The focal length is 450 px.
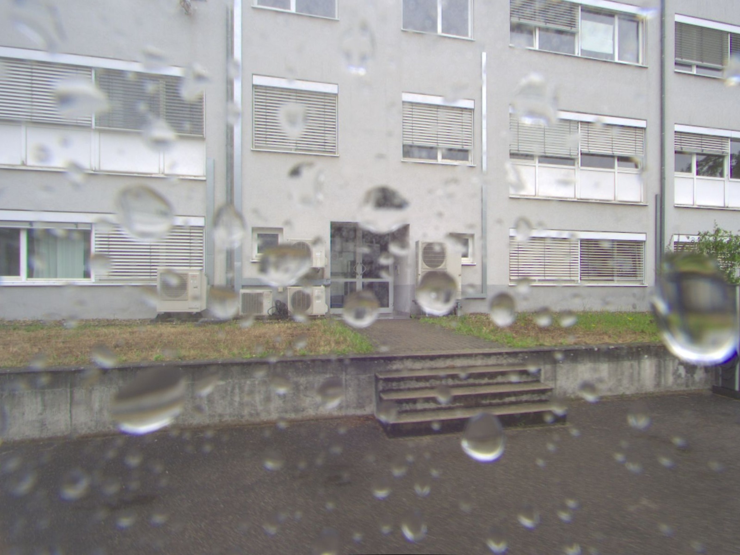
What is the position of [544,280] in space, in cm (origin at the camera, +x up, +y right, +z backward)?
(-9, 467, -1182)

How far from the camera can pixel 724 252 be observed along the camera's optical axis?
1036cm

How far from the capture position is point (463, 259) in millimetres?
11245

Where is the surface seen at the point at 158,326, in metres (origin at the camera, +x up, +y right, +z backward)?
(-0.89, -3.92, -8.73)

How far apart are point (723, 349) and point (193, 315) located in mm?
9189

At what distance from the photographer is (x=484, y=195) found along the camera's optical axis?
37.2 ft

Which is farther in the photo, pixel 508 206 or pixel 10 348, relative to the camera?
pixel 508 206

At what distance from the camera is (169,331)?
7.57 m

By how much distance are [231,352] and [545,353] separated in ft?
12.7

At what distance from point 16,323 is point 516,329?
888 cm

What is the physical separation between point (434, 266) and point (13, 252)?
984 centimetres

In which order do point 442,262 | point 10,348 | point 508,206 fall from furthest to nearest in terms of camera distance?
point 508,206 → point 442,262 → point 10,348

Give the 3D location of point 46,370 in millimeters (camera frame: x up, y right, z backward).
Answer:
(-861, -3090, -4560)

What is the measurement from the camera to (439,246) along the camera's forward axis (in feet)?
34.5

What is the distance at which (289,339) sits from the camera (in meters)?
6.53

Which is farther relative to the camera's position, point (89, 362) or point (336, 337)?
point (336, 337)

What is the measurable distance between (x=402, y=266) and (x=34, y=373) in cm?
834

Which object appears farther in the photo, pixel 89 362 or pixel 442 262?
pixel 442 262

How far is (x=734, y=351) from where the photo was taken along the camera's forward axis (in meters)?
5.77

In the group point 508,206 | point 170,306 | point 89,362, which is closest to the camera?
point 89,362

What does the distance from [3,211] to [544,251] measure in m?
12.0

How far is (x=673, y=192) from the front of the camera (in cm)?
1247

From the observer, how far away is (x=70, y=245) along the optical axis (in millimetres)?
9985
